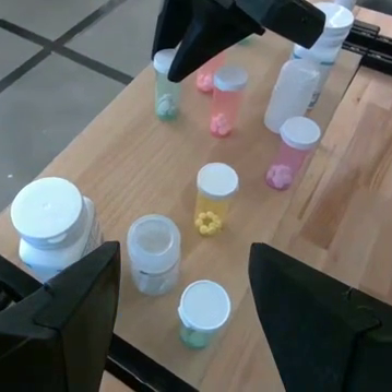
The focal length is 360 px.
In image terms, is the white-capped medicine bottles near <214, 194> left of the end effector?
No.
how far in front of the tool tip is the white-capped medicine bottles near <214, 194>, along the approach
0.114 m.
